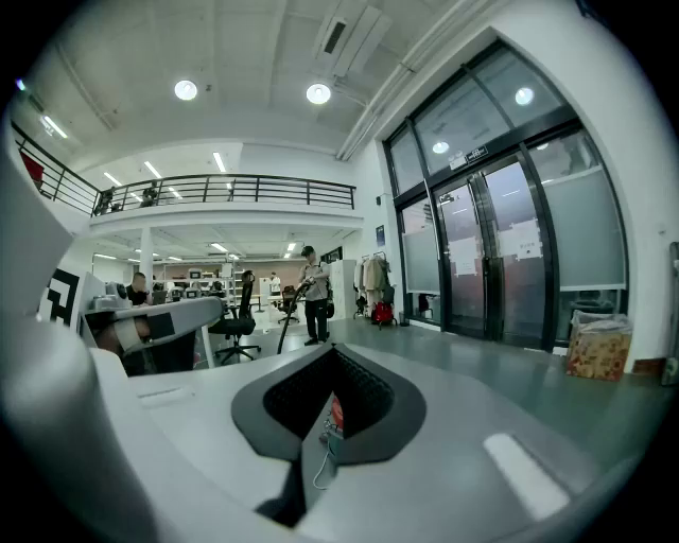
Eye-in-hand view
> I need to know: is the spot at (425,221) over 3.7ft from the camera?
Yep
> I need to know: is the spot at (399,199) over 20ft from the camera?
Nope
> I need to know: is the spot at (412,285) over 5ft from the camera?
Yep
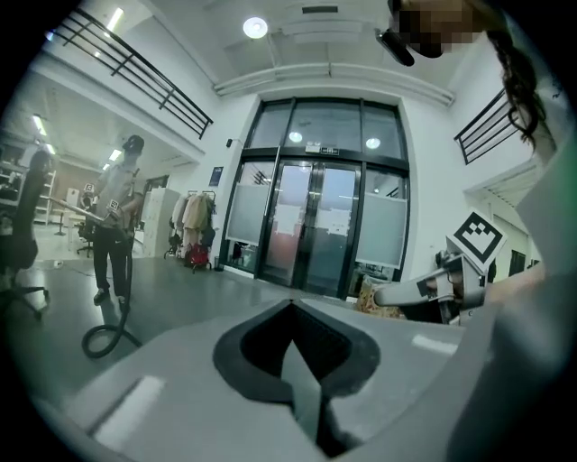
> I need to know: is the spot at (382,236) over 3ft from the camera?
Yep
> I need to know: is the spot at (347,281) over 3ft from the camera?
Yep
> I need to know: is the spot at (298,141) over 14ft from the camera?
Nope
